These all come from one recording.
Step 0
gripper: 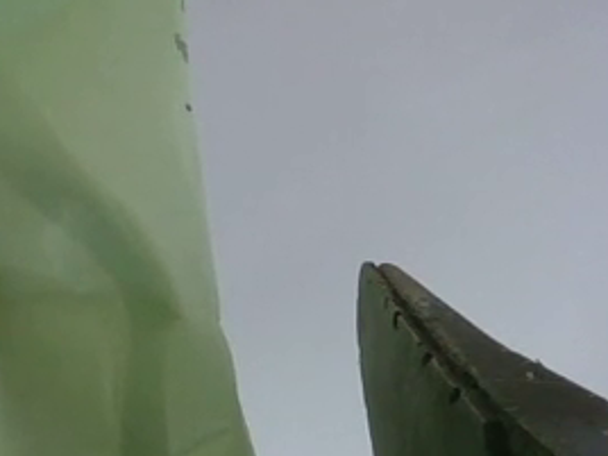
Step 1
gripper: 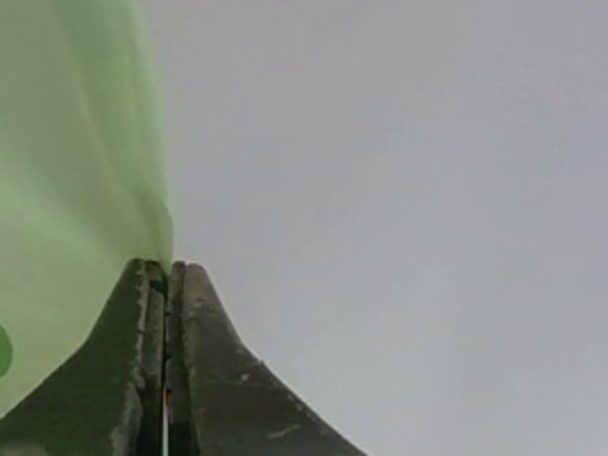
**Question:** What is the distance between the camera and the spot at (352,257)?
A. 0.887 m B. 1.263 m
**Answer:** A

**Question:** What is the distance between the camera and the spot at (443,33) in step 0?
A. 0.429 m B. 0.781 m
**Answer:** B

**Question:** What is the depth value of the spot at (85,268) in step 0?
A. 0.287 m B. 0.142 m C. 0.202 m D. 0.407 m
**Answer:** B

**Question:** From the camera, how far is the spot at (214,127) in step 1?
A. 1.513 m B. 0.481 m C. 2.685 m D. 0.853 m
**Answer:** D

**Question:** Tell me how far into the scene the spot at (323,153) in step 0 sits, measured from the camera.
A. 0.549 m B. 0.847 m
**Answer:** B

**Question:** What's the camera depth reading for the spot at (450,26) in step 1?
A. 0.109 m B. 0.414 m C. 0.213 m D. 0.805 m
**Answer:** D

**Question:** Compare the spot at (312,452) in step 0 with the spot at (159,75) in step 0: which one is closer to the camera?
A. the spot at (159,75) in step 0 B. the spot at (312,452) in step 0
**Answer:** A

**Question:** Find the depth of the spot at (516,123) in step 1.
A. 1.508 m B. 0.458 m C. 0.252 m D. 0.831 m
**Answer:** D

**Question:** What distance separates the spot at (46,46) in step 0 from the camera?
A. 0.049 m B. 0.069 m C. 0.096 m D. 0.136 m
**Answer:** D

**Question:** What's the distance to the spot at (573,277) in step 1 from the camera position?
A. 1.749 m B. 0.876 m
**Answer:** B

